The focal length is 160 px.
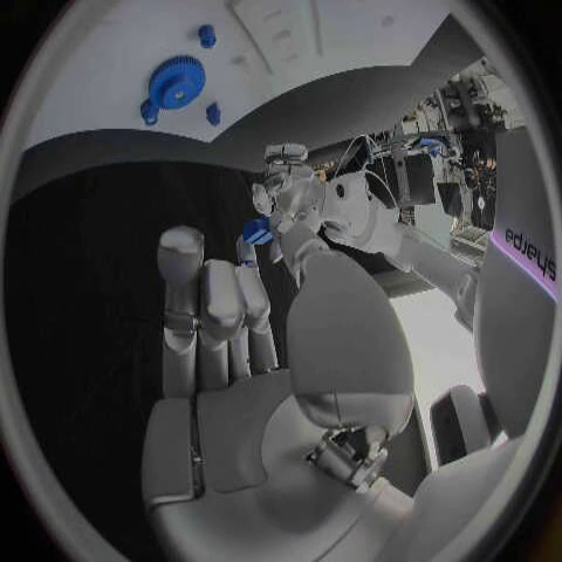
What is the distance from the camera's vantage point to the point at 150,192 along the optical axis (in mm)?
503

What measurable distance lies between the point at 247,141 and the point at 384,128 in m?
0.52

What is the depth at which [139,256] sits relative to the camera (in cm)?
45.7

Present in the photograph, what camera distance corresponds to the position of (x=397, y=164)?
833 mm

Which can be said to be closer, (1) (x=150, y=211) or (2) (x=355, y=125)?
(2) (x=355, y=125)

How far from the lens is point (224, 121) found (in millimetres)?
217

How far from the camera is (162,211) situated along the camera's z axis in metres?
0.56

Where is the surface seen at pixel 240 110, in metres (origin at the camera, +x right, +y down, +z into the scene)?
(-0.061, -0.235, 0.209)

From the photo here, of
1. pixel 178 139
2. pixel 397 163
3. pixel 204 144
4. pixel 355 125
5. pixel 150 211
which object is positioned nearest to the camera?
pixel 178 139

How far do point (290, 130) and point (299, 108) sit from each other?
9.9 centimetres

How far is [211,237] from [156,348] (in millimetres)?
575

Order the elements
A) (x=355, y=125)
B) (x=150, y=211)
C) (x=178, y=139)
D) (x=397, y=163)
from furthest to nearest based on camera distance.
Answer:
1. (x=397, y=163)
2. (x=150, y=211)
3. (x=355, y=125)
4. (x=178, y=139)

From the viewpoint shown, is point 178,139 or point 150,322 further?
point 150,322

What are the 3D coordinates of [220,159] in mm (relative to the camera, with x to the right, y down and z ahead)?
(-150, -261, 365)

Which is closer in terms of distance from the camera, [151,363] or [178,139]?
[178,139]

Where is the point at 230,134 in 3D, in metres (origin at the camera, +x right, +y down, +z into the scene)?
(-0.096, -0.246, 0.270)

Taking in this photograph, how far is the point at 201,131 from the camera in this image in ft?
0.70

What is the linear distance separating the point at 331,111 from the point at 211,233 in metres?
0.79

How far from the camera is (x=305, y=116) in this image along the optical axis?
0.29 m

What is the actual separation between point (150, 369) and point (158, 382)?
2.00 inches

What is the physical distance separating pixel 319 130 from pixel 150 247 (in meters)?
0.69

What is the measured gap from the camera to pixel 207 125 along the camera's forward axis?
0.680ft

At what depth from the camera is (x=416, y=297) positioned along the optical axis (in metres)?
1.88
